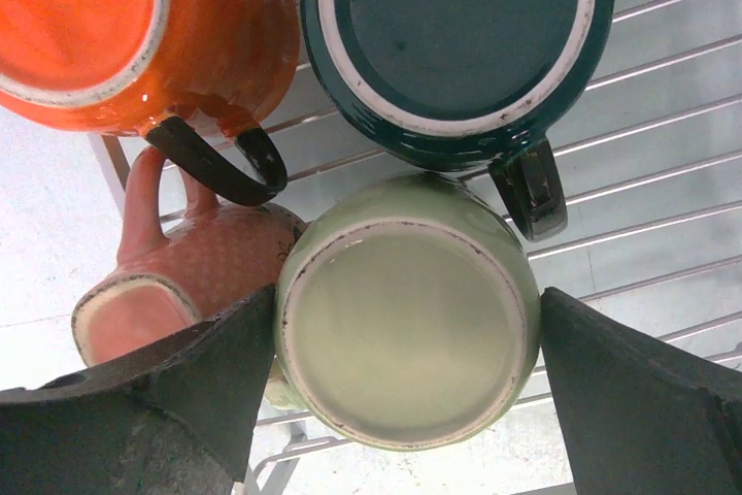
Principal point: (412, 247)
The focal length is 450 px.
(1) In centimetres, what are the coordinates of the orange cup in a camera-aligned frame (x right, y down, z forward) whose origin is the gripper's fingertip point?
Solution: (-6.8, -6.7, -2.5)
